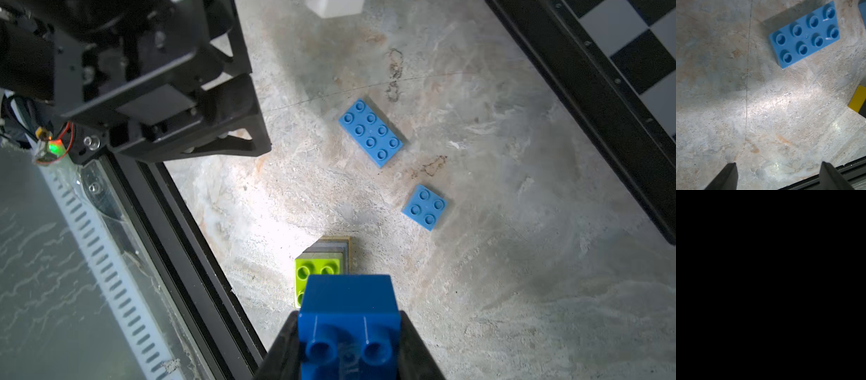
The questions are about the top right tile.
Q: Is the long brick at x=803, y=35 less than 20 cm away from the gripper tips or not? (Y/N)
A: Y.
